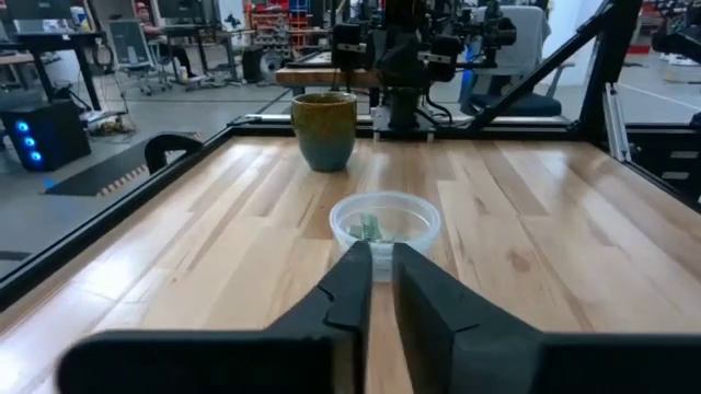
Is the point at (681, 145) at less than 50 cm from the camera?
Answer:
no
